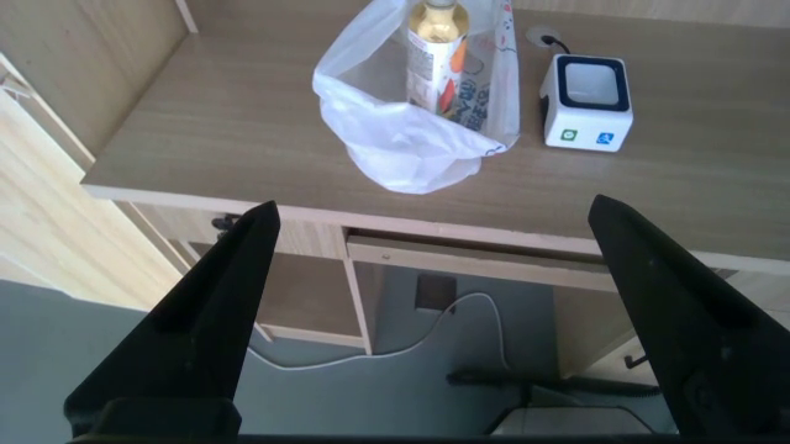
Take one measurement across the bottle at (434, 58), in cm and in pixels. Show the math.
Physical span ≈ 6.4 cm
Endpoints: (409, 58), (463, 59)
Span in pixels = √((463 - 409)² + (59 - 58)²) = 54 px
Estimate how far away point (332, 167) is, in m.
0.512
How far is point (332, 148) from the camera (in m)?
0.530
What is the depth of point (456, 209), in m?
0.477
